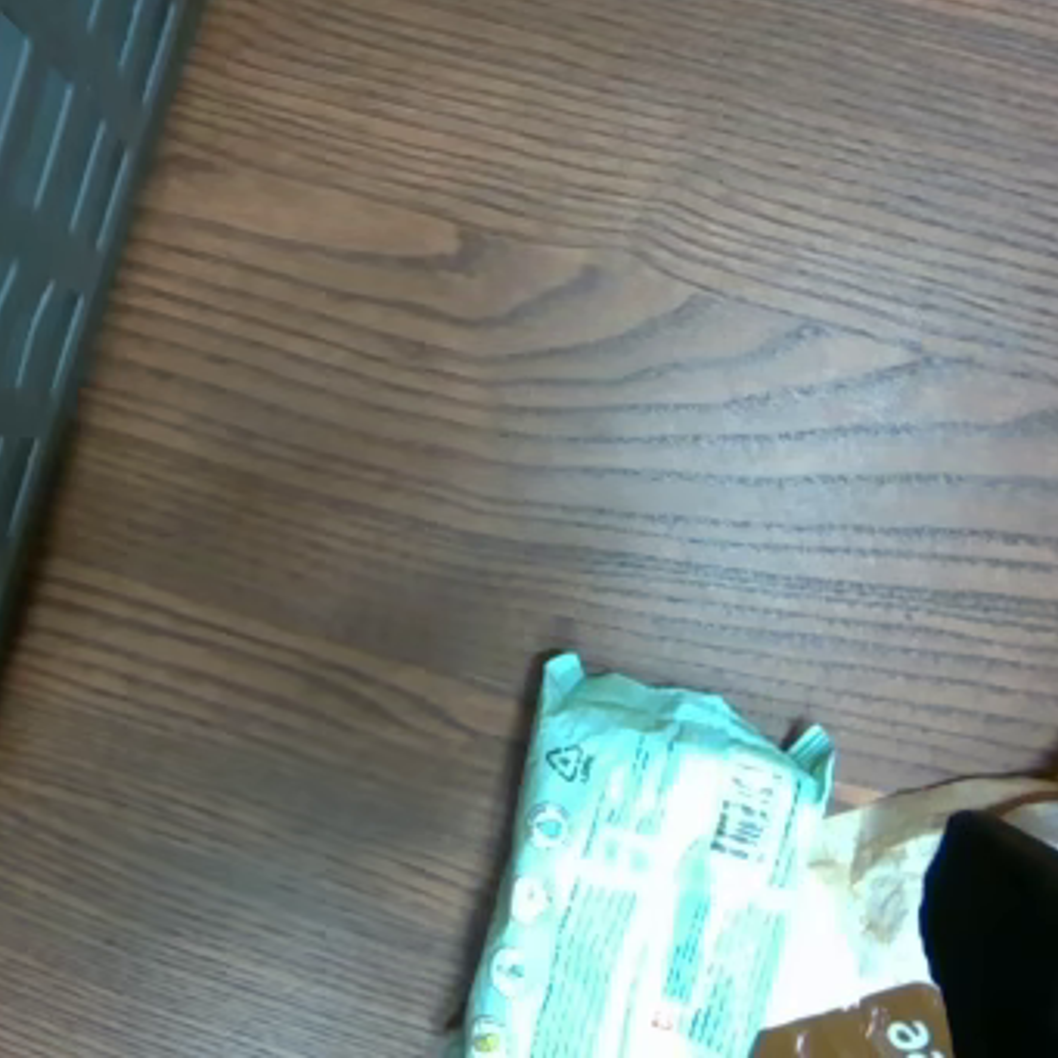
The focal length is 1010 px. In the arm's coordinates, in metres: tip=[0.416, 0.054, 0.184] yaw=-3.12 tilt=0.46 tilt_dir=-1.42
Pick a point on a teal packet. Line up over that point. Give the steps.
Teal packet: at (668, 811)
Going straight down, the gripper lands at: (467, 623)
Offset right in the image ~ 0.053 m
Offset up in the image ~ -0.044 m
Image right, in the arm's axes = (cos(yaw), sin(yaw)) = (cos(-3.12), sin(-3.12)) = (-1.000, -0.022)
Image up, in the arm's axes = (-sin(yaw), cos(yaw)) = (0.022, -1.000)
Move = offset right * image right + offset up * image up = 0.053 * (-1.000, -0.022) + (-0.044) * (0.022, -1.000) = (-0.054, 0.043) m
New position = tip + move = (0.416, 0.054) + (-0.054, 0.043) = (0.362, 0.097) m
Distance to move = sqrt((-0.054)**2 + 0.043**2) = 0.069 m
Lined up before the move (within 0.02 m)? 0.069 >= 0.02, so no
